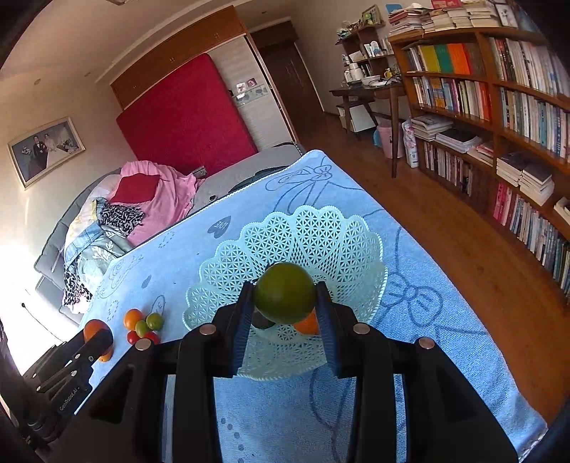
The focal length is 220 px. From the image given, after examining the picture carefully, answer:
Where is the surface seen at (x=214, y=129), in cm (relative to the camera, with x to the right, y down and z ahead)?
(-95.2, -146.2, 271.6)

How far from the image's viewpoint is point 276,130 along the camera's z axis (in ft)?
10.303

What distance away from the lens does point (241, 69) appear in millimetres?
2567

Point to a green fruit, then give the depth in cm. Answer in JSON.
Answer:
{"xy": [284, 293], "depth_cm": 10.8}

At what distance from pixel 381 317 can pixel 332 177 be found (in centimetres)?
31.2

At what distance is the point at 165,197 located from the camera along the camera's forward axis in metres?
1.665

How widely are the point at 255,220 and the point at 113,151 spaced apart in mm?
3283

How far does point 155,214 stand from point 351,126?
2430mm

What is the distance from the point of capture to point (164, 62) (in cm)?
225.7

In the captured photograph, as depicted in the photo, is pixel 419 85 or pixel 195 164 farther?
pixel 195 164

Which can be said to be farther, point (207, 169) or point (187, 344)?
point (207, 169)

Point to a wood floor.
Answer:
(481, 256)

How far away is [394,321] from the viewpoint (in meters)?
0.178

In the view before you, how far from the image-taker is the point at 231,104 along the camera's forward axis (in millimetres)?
2573

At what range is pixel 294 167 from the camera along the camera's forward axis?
1.828ft

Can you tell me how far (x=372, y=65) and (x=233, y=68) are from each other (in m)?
2.080

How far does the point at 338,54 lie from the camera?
235.5 cm

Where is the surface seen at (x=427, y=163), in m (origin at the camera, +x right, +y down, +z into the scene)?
(1.196, -0.580, 1.452)

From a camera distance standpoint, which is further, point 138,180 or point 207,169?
point 207,169

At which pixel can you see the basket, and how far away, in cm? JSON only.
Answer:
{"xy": [303, 232], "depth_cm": 28.9}
